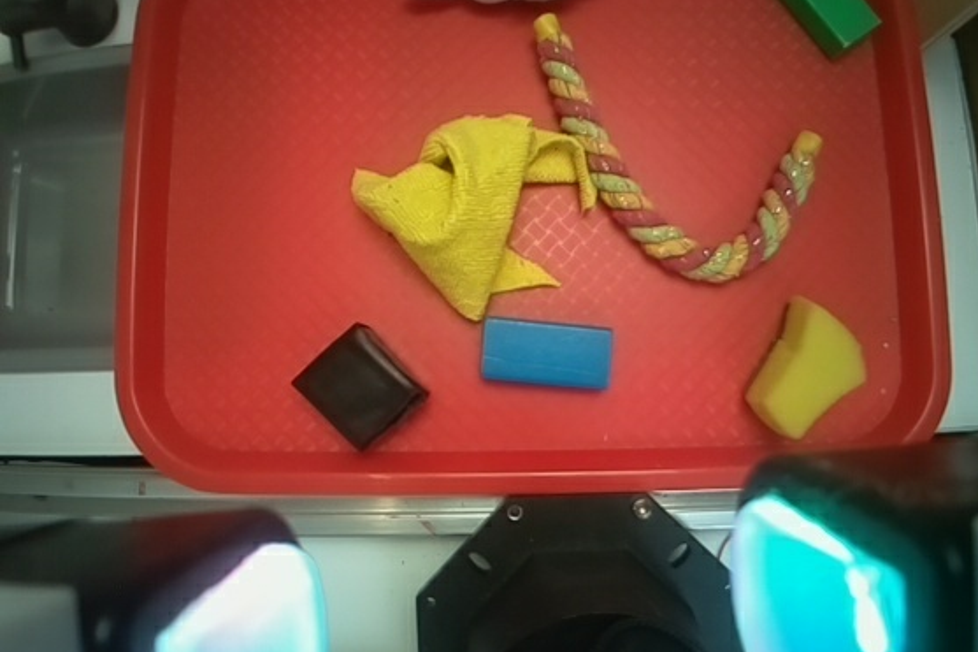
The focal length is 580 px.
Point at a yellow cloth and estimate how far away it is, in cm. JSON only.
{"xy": [450, 206], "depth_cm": 25.4}
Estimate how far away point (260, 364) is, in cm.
27.9
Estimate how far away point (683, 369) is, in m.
0.287
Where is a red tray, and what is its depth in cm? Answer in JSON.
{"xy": [290, 71], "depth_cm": 28.8}
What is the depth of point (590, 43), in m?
0.294
